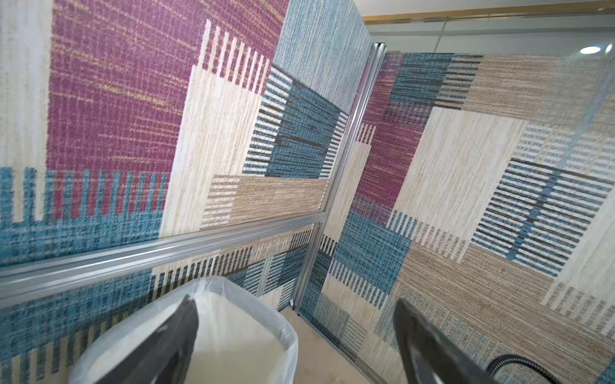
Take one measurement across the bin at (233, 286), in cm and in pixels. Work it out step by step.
Real size ≈ 27.2 cm
Edge pixels: (108, 330), (294, 330)
Apparent size = 294 - 108 = 186 px
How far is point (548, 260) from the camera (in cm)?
48.1
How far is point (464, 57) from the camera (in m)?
0.56
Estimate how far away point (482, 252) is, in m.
0.55
